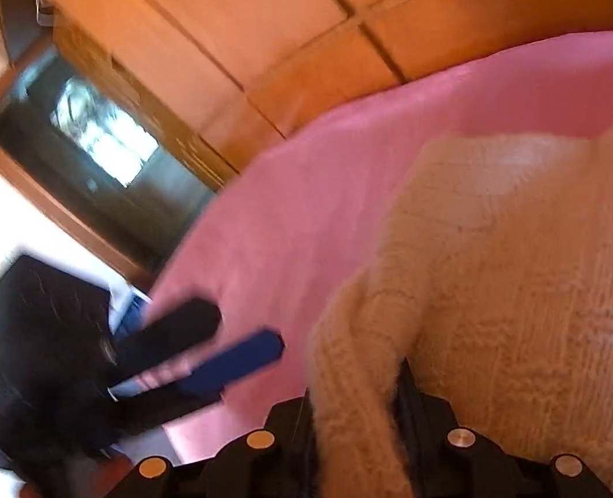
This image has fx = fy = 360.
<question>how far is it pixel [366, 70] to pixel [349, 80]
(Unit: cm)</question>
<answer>~4.8 centimetres</answer>
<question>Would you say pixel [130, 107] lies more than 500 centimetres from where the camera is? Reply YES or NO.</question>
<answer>NO</answer>
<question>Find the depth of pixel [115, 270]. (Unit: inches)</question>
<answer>Somewhere near 82.6 inches.</answer>
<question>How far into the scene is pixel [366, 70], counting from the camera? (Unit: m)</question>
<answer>About 0.554 metres from the camera.</answer>
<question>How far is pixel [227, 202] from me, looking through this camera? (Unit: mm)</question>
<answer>706 millimetres, roughly.</answer>
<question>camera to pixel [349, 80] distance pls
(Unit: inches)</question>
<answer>23.4 inches or so.</answer>
